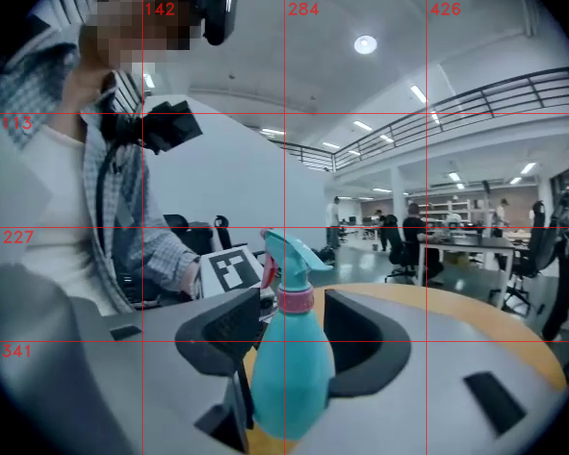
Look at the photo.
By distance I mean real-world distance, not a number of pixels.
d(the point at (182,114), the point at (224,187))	8 ft
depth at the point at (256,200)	9 ft
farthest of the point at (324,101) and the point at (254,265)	the point at (324,101)
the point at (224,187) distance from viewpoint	7 ft
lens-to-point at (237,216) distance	8 ft
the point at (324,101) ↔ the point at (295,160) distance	8 ft
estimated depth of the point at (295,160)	10 ft
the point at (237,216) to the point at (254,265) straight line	8 ft
